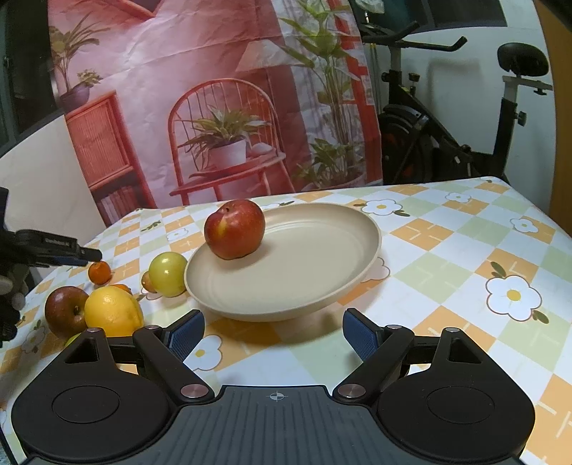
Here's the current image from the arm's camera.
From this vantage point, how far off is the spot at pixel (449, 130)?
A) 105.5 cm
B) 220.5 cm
A
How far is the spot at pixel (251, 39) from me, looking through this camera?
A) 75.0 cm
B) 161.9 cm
A
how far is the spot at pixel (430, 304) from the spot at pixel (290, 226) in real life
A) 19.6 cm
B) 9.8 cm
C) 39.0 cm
A
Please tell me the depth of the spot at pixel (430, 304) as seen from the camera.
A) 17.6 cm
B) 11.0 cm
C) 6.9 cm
A
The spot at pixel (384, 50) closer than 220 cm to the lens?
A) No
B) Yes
B
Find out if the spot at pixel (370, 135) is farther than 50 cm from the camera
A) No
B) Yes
B
